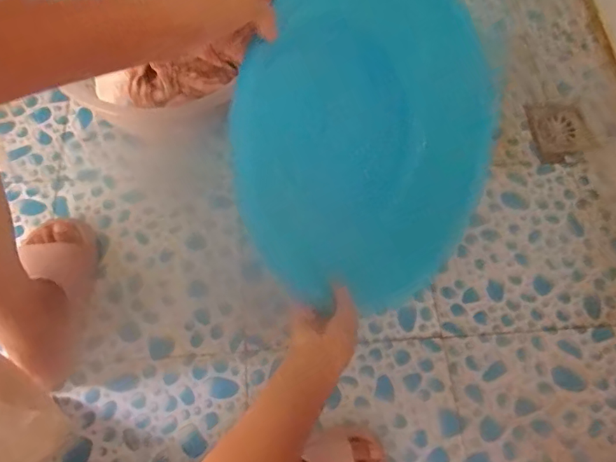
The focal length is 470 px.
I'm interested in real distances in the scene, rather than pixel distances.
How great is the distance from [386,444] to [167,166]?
55.6 centimetres

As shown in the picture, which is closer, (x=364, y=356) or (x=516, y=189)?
(x=364, y=356)

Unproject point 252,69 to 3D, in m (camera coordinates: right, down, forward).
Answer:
(-0.089, -0.256, 0.742)

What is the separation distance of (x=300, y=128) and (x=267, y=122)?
0.056 metres

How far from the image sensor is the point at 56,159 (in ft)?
2.655

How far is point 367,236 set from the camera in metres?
0.752

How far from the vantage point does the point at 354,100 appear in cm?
73.2

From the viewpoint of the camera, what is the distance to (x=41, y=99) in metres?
0.830

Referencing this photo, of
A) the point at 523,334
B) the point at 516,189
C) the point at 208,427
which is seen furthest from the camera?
the point at 516,189

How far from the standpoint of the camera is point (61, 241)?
70.1 cm

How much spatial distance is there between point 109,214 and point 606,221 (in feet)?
2.772

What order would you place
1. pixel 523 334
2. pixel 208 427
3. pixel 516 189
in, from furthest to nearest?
1. pixel 516 189
2. pixel 523 334
3. pixel 208 427

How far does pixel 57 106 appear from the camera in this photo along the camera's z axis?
0.845 metres

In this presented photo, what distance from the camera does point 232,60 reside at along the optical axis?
723 mm

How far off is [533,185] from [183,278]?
24.95 inches

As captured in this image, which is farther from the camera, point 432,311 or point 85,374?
point 432,311

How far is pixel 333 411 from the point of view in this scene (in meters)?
0.665

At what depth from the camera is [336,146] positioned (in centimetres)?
75.8

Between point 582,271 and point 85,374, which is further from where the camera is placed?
point 582,271

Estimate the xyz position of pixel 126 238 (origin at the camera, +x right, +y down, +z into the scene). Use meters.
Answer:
(-0.297, 0.012, 0.757)

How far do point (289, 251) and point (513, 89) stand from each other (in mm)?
570

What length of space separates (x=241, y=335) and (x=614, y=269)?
620 mm

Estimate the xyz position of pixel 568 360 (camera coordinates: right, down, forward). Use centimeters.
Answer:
(40.2, 19.9, 73.5)
